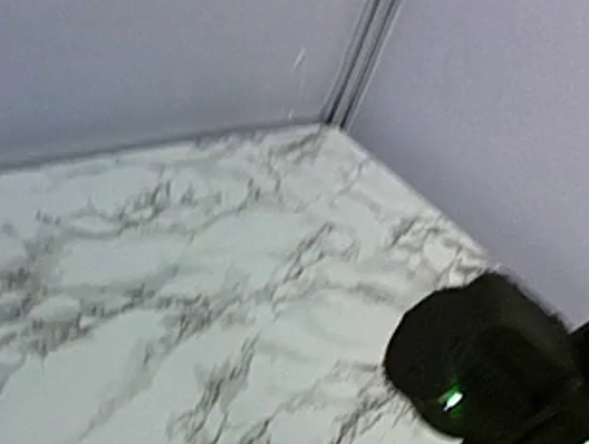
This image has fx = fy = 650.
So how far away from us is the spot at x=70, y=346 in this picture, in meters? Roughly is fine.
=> Close to 0.45 m.
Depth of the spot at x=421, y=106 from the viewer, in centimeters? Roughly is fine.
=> Depth: 86 cm.
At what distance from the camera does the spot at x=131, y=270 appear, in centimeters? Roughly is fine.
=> About 54 cm from the camera.
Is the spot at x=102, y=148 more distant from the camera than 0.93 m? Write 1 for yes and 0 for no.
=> 0
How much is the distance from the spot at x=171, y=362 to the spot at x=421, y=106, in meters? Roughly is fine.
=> It's about 0.54 m.
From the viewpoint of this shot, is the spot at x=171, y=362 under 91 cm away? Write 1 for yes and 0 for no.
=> 1
